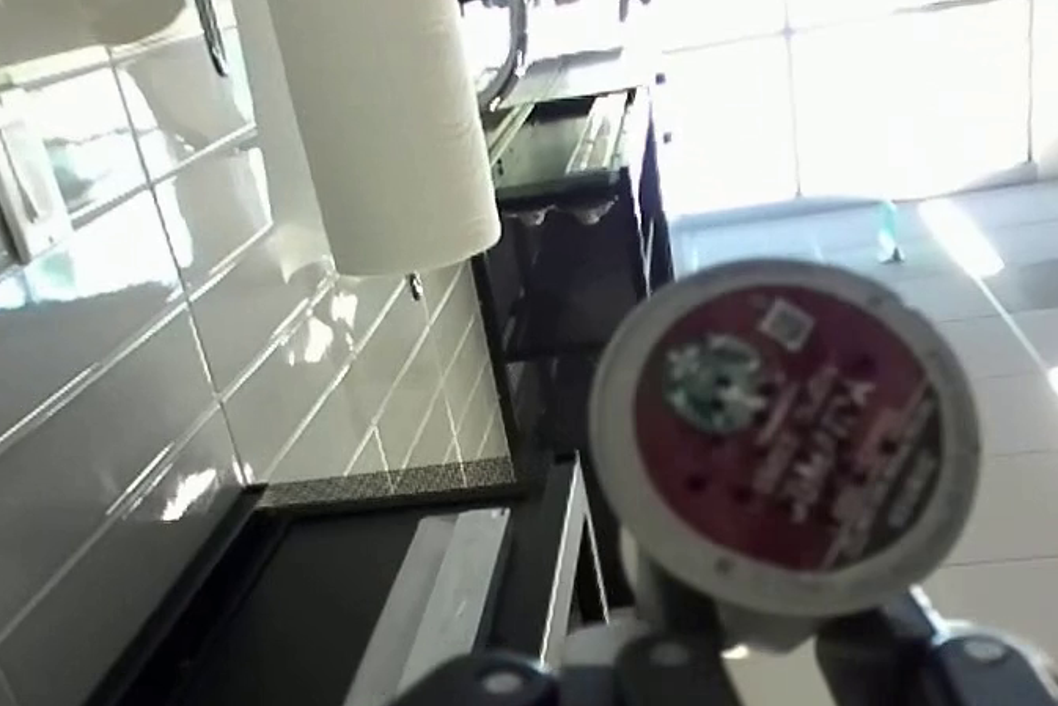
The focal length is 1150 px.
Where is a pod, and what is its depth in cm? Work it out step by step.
Pixel: (786, 434)
Edge pixels: (613, 508), (964, 368)
Size in the image = sqrt((964 - 613)^2 + (508 - 368)^2) = 378 px
Actual size ≈ 4.5 cm
Distance from the camera = focal length * actual size / size in the image = 1150 * 4.5 / 378 = 13.7 cm
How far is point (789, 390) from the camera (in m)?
0.137
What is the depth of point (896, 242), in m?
4.258
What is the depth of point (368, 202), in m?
0.605
